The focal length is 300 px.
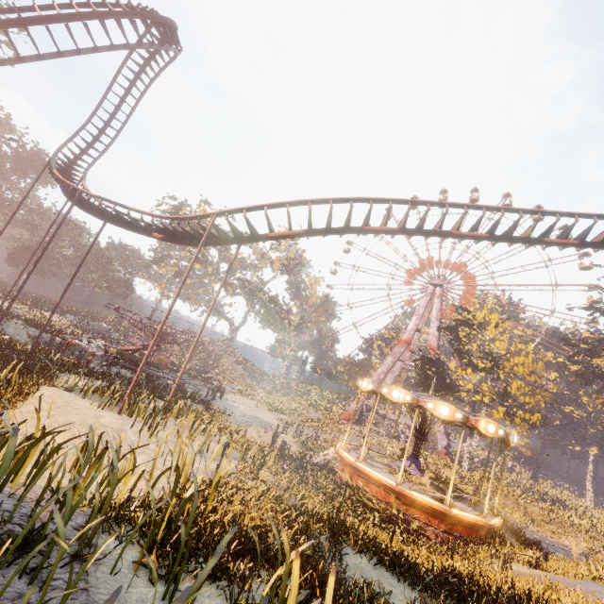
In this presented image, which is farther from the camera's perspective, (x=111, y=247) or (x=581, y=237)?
(x=111, y=247)

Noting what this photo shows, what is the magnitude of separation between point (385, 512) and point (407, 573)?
195 inches

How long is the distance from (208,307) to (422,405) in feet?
189

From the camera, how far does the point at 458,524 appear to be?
477 inches

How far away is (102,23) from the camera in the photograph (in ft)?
53.3

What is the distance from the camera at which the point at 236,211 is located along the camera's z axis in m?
13.7

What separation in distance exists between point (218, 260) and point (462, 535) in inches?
2127

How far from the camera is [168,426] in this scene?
1199cm

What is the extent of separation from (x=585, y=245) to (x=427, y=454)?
33.6 metres

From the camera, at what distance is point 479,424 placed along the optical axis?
41.1 feet

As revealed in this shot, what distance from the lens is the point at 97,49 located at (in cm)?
1669

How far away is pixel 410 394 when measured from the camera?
43.9 feet

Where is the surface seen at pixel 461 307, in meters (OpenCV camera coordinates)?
(18.41, 0.60, 34.75)

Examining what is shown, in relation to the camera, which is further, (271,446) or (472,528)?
(271,446)

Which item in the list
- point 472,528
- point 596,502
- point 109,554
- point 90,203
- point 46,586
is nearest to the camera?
point 46,586

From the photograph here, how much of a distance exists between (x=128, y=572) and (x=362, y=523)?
9916 millimetres

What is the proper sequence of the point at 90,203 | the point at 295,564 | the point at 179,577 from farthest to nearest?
1. the point at 90,203
2. the point at 179,577
3. the point at 295,564

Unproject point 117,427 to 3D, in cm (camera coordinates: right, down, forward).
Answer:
(-577, 394, 944)

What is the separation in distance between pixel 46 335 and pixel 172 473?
68.0ft

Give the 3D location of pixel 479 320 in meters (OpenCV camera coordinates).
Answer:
(20.21, 2.09, 34.31)

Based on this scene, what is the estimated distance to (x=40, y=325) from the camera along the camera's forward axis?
2275 cm

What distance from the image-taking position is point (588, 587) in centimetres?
1040

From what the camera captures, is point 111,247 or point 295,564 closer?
point 295,564
